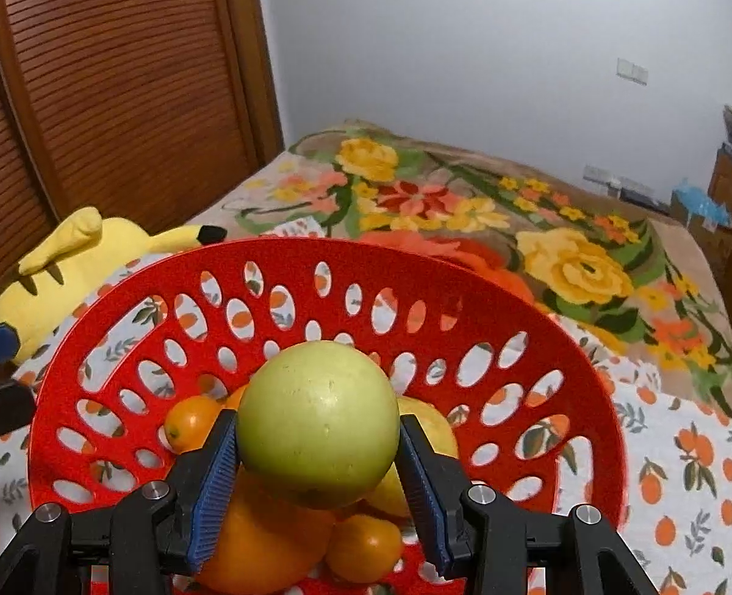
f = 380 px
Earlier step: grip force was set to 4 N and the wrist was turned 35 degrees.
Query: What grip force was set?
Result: 4 N
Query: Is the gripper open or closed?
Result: The gripper is partly open, with its fingers around a round green fruit.
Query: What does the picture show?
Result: A black gripper with blue pads holds a round green fruit above a red basket of orange and yellow fruit, with a floral-covered bed behind it.
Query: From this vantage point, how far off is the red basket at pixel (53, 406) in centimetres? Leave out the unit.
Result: 12.5
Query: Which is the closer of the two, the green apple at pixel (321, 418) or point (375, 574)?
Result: green apple at pixel (321, 418)
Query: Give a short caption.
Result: Gripper holding green fruit over a red basket
